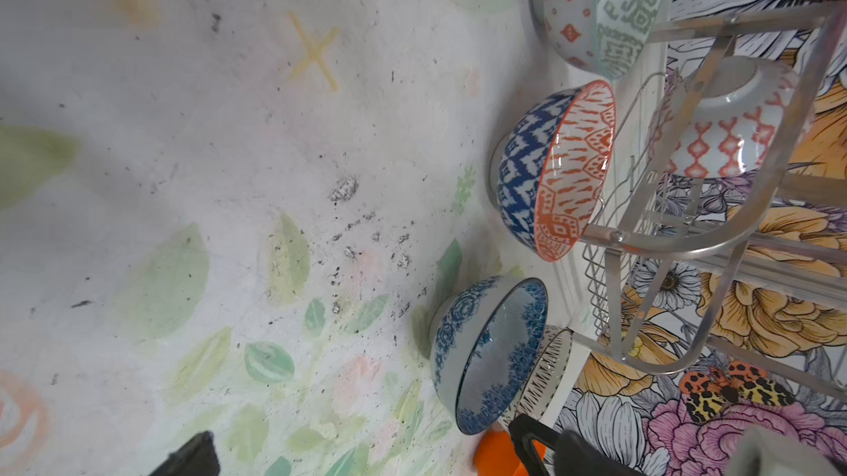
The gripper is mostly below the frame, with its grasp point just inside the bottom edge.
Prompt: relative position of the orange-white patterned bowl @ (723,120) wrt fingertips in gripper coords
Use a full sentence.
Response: The three-part move needed to put the fingertips on the orange-white patterned bowl is 29.0 cm right, 5.3 cm up and 24.6 cm forward.

